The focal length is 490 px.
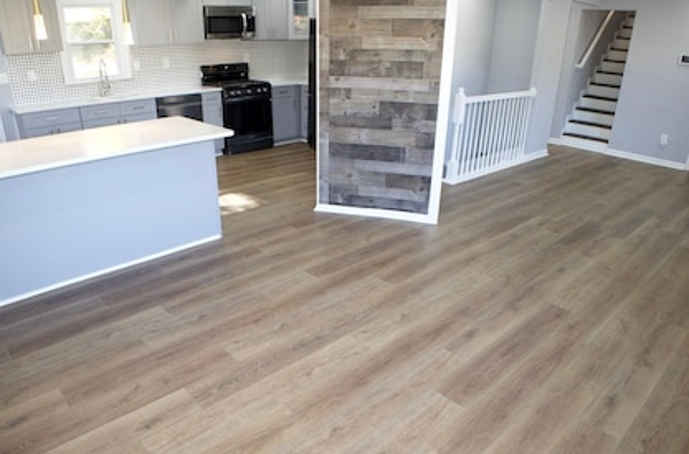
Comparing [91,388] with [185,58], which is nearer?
[91,388]

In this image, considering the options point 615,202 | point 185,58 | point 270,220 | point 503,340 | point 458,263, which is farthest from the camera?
point 185,58

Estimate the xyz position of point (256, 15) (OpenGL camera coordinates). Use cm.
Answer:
(-125, 296, -705)

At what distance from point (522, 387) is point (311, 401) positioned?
46.5 inches

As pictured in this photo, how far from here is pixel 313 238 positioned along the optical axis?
4.50 meters

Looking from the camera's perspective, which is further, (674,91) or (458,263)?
(674,91)

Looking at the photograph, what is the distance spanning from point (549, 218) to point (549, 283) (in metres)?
1.51

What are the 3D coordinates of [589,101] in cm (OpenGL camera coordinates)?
(428, 219, -908)

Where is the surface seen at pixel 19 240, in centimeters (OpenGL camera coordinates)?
(-225, -9, -325)

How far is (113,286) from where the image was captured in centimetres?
357

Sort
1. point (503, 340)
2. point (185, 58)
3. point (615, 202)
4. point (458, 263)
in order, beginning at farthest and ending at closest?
point (185, 58) > point (615, 202) > point (458, 263) > point (503, 340)

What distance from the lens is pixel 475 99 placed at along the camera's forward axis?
19.8 ft

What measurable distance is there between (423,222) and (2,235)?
3.57 meters

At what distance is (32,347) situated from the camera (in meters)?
2.84

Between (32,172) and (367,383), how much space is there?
258 cm

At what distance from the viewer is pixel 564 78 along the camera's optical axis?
8.07 m

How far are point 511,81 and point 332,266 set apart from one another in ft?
15.6

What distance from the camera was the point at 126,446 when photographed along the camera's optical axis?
2.19m

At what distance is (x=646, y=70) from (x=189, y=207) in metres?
6.83

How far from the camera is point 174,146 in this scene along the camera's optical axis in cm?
389

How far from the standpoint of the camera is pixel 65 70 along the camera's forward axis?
5886 millimetres

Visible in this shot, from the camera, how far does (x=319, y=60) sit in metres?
4.72

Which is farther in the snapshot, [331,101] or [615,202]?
[615,202]
